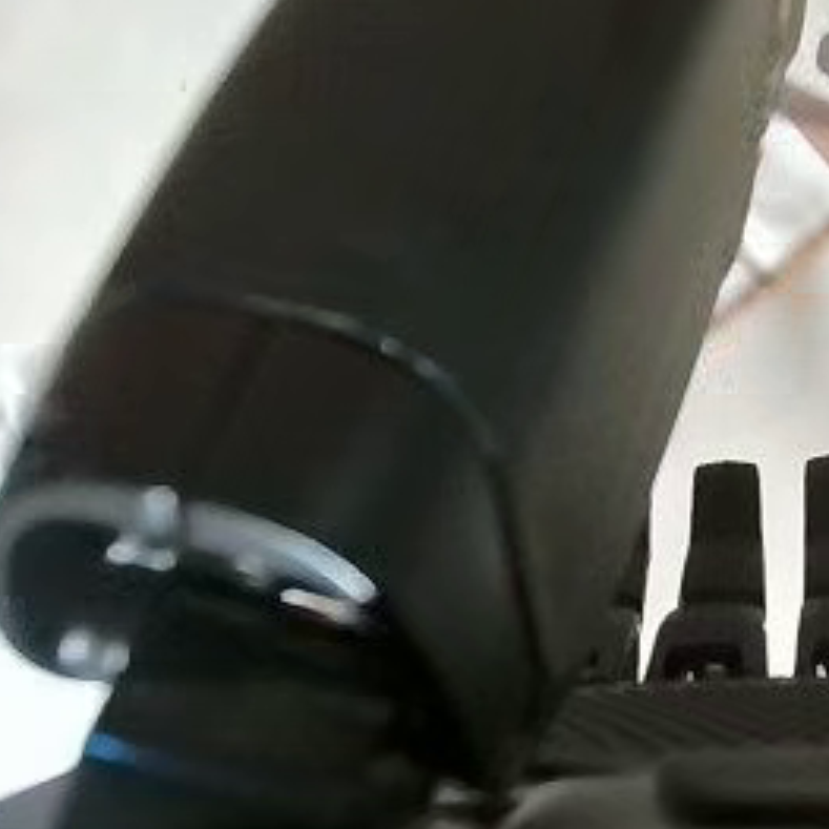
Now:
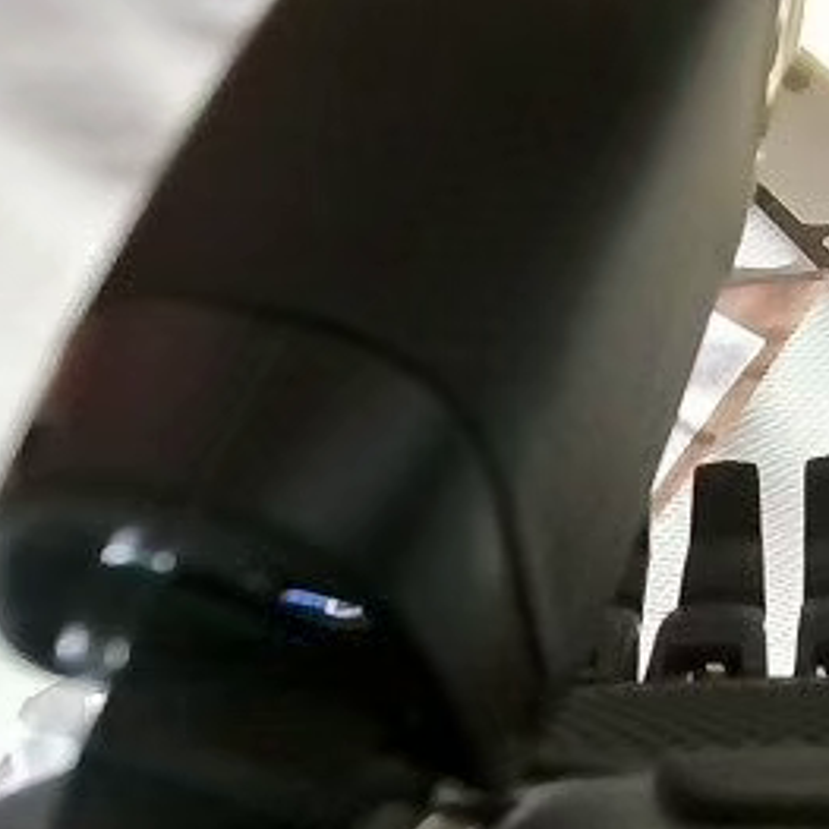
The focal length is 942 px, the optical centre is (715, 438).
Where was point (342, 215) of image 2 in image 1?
on the gripper
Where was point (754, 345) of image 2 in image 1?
out of view
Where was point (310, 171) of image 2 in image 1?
on the gripper
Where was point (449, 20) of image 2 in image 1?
on the gripper
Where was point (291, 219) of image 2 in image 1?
on the gripper
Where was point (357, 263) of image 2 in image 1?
on the gripper
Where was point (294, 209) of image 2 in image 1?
on the gripper
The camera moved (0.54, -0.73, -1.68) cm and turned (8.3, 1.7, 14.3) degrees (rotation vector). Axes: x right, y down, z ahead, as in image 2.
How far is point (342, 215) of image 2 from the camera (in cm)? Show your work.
Same point in image 1: it moves with the camera, so can't triangulate
Depth ≈ 5.5 cm
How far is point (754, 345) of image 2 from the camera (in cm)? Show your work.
Same point in image 1: out of view, so can't triangulate
Depth ≈ 41.0 cm
